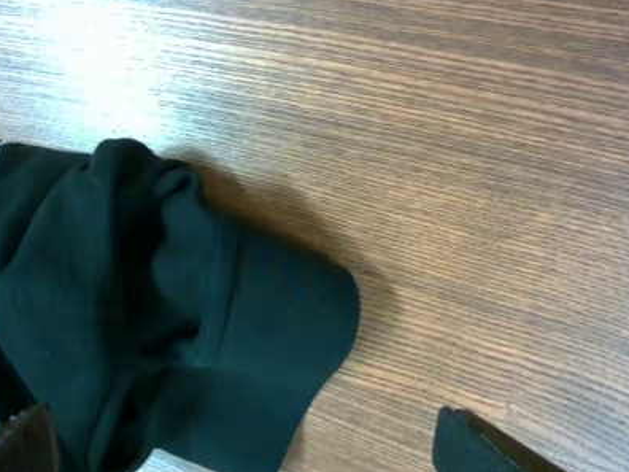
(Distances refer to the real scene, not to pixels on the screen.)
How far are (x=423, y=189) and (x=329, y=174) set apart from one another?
4.1cm

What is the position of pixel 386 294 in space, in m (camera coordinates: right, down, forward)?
(0.032, 0.026, 0.236)

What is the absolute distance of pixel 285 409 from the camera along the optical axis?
9.65 inches

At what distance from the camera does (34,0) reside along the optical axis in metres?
0.256

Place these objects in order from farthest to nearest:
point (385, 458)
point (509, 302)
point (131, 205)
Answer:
point (385, 458)
point (509, 302)
point (131, 205)

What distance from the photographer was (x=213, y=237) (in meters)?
0.206

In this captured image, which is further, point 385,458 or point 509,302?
point 385,458

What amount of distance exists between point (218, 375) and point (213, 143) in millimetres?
111

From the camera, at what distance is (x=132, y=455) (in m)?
0.226

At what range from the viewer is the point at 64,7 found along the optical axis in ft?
0.831

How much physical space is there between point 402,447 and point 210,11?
221 millimetres

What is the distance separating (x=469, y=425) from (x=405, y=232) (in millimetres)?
149

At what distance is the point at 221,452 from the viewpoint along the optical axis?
0.248 metres

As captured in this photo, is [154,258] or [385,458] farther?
[385,458]

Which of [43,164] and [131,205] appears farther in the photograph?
[43,164]

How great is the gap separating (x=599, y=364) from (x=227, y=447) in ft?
0.549

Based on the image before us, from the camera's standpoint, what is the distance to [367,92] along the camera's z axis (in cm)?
22.7

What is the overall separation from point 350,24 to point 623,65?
0.345 feet

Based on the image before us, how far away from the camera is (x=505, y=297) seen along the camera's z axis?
225 millimetres

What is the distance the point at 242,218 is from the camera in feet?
0.809

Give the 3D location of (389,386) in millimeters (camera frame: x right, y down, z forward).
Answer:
(34, 69, 241)

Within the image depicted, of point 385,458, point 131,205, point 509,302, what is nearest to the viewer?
point 131,205

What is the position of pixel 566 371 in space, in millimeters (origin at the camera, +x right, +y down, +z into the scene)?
(103, 56, 224)
